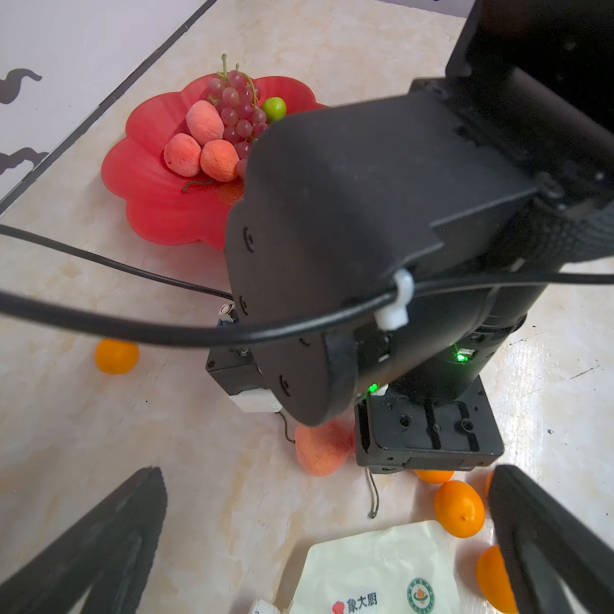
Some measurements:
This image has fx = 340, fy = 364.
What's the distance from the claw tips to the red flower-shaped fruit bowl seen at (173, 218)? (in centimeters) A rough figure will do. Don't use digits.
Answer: thirty-four centimetres
